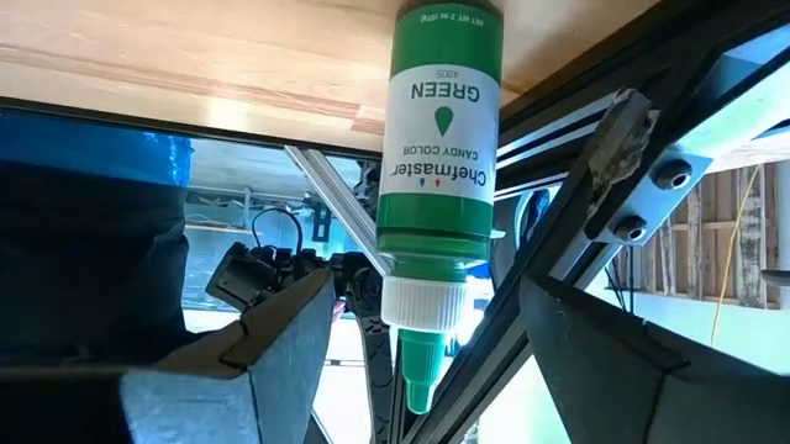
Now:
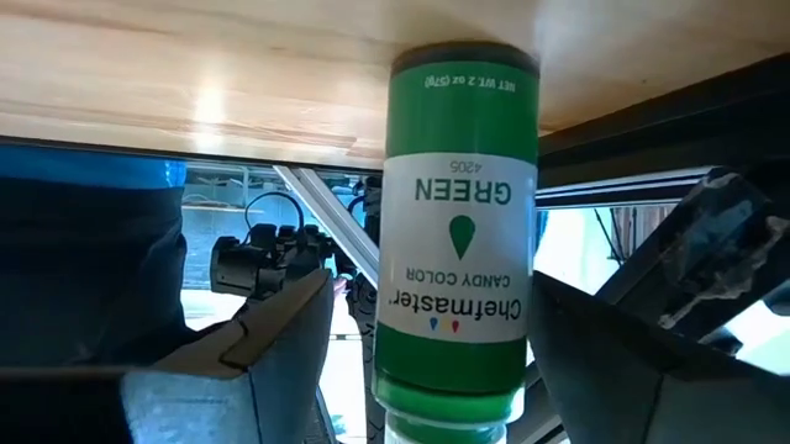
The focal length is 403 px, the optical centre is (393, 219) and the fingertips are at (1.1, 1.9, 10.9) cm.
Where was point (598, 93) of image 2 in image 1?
[544, 47]
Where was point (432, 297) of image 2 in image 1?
[421, 163]
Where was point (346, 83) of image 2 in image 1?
[358, 37]
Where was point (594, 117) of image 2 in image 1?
[545, 77]
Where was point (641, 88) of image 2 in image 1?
[574, 40]
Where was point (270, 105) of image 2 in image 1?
[288, 61]
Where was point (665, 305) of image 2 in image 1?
[591, 196]
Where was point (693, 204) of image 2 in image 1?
[608, 118]
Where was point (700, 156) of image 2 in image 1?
[613, 84]
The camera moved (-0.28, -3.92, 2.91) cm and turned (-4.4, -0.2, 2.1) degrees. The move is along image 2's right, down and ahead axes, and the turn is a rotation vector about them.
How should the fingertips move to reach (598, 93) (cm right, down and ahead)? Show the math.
Same point in image 1: (544, 47)
Lens distortion: small
Without the rotation = (544, 47) rotated by (4.4, 0.2, -2.1) degrees = (544, 3)
Parallax in y = 3 − 93 = -90 px
Pixels from centre = 3 − 219 = -216 px
Depth = (focal length × move down − pixels from centre × move ahead) / parallax = (403 × (-3.92) − (-216) × 2.91) / (-90) = (-1579.76 − (-628.56)) / (-90) = -951.2 / (-90) = 10.6 cm
Right of the camera = (x − centre x) × depth / focal length = (598 − 393) × 10.6 / 403 = 5.4 cm
Down from the camera = (y − centre y) × depth / focal length = (93 − 219) × 10.6 / 403 = -3.3 cm
From the fingertips = (right, down, depth) − fingertips = (5.4, -3.3, 10.6) − (1.1, 1.9, 10.9) = (4.3, -5.2, -0.3) cm
Between the fingers? no
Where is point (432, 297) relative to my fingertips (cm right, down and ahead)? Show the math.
Same point in image 1: (421, 163)
Lens distortion: small
Without the rotation = (421, 163) rotated by (4.4, 0.2, -2.1) degrees = (420, 130)
Parallax in y = 130 − 297 = -167 px
Pixels from centre = 130 − 219 = -89 px
Depth = (focal length × move down − pixels from centre × move ahead) / parallax = (403 × (-3.92) − (-89) × 2.91) / (-167) = (-1579.76 − (-258.99)) / (-167) = -1320.77 / (-167) = 7.9 cm
Right of the camera = (x − centre x) × depth / focal length = (432 − 393) × 7.9 / 403 = 0.8 cm
Down from the camera = (y − centre y) × depth / focal length = (297 − 219) × 7.9 / 403 = 1.5 cm
From the fingertips = (right, down, depth) − fingertips = (0.8, 1.5, 7.9) − (1.1, 1.9, 10.9) = (-0.3, -0.4, -3.0) cm
Between the fingers? maybe
